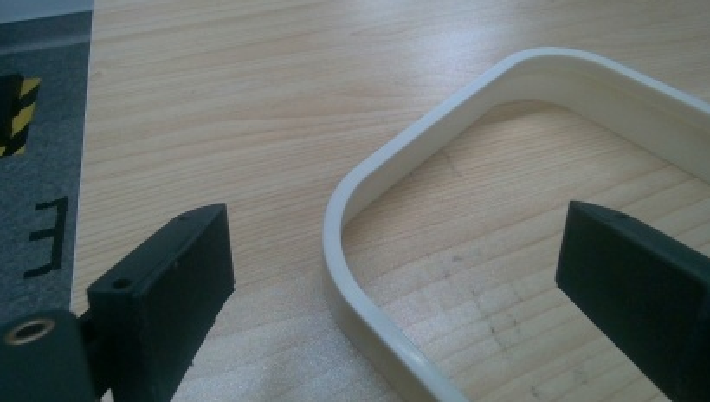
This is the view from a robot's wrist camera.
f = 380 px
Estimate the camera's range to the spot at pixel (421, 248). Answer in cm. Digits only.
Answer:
15.8
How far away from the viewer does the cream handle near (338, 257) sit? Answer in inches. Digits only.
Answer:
4.7
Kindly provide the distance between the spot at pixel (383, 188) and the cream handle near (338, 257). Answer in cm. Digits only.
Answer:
5.9
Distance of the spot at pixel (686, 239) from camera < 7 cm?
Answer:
no
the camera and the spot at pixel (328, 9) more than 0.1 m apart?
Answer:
yes
